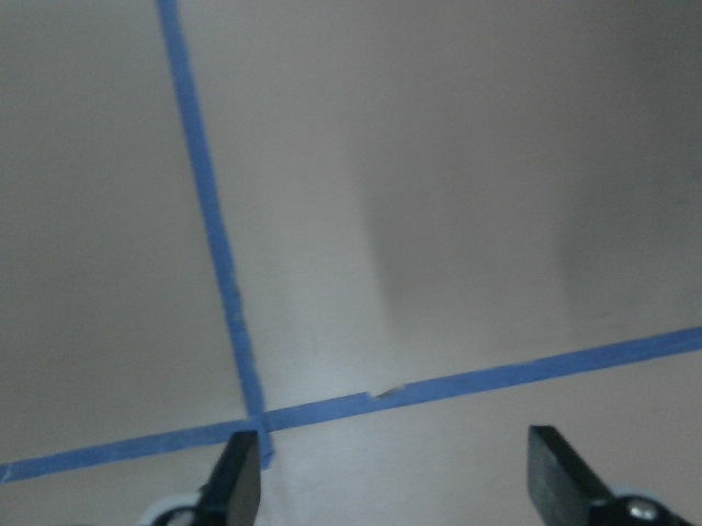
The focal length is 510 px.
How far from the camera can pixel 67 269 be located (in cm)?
25.0

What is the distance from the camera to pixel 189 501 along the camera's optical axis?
25.3 centimetres

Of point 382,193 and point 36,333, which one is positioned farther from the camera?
point 36,333

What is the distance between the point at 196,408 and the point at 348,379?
76 mm

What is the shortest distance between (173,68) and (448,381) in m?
0.191

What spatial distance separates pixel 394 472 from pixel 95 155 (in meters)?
0.207

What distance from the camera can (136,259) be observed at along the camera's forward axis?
245 millimetres

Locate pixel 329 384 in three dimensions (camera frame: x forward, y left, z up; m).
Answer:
(0.240, 0.011, -0.057)

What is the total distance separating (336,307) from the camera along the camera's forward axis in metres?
0.236

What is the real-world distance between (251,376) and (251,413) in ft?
0.060

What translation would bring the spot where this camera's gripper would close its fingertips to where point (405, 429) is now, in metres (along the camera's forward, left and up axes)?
(0.077, -0.012, -0.020)

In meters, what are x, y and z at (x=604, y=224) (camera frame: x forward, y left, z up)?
(0.219, -0.108, 0.017)

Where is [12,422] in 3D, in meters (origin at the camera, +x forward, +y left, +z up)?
(0.261, 0.175, -0.082)

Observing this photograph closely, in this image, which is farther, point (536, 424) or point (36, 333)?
point (36, 333)

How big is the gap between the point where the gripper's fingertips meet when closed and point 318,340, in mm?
86

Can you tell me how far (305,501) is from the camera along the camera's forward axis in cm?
24.6

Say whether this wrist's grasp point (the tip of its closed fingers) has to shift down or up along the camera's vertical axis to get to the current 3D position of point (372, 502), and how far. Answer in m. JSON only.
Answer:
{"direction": "down", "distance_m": 0.056}

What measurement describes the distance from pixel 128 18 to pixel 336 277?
0.505 feet

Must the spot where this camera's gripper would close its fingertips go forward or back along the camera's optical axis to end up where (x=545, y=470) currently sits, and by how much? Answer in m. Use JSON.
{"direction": "back", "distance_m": 0.026}

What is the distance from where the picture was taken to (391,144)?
0.227m

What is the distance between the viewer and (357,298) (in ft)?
0.770

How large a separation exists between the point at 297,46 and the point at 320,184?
0.062 meters

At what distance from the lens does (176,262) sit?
24.3 cm

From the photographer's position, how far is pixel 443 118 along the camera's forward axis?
0.732ft
